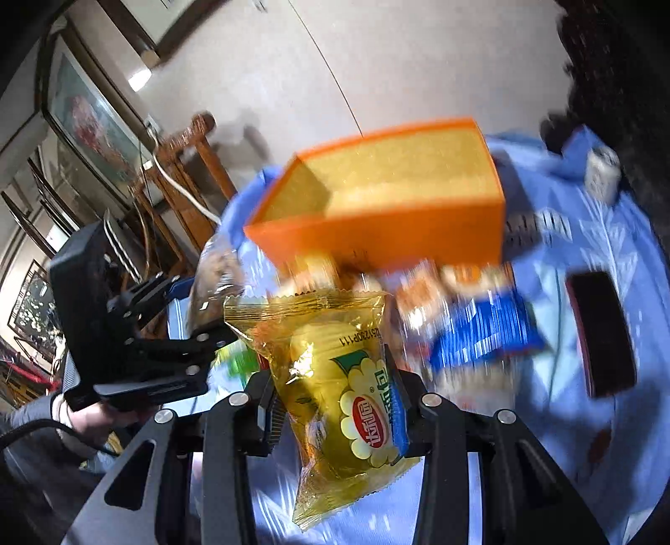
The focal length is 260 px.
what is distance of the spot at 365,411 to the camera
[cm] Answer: 8.1 cm
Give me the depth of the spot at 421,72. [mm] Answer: 337 mm
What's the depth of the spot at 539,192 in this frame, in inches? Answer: 11.3 in
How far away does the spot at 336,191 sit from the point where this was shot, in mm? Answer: 515 mm
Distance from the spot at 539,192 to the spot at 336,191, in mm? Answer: 391 mm
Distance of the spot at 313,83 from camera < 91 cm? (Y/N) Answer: Y
